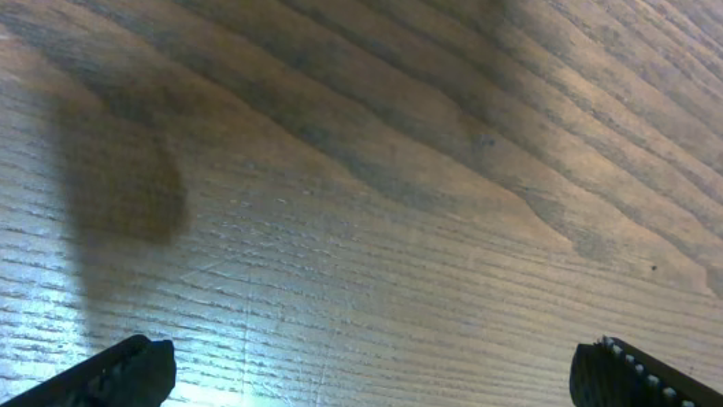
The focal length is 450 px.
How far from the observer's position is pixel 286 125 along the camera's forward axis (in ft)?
0.416

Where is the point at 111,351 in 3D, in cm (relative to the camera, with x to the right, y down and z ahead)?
(-4.7, 2.8, 8.4)

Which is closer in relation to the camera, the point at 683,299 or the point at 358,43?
the point at 358,43

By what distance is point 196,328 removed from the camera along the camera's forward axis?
0.423 ft

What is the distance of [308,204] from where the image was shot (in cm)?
13.3

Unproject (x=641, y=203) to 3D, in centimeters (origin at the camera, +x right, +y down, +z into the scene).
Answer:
(11.2, 0.0, 17.3)

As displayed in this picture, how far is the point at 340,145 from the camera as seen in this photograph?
5.21 inches

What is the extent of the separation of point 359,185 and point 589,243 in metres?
0.097

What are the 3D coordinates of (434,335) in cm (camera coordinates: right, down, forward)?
(2.6, 4.6, 15.4)

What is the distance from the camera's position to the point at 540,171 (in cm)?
15.6

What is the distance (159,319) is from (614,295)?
0.168 metres

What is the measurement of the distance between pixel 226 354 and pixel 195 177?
0.053m

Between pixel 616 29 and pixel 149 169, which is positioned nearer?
pixel 149 169

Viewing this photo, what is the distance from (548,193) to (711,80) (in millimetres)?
88

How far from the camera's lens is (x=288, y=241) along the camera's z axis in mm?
133

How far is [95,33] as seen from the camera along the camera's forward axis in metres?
0.109

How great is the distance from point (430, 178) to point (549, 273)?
0.063m

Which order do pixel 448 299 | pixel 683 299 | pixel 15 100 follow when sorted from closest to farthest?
pixel 15 100 → pixel 448 299 → pixel 683 299

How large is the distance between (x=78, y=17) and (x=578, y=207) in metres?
0.166

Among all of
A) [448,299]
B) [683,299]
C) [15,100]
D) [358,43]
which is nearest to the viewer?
[15,100]

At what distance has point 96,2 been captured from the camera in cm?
10.8

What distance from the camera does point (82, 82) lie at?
0.361 feet

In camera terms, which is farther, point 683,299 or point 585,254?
point 683,299
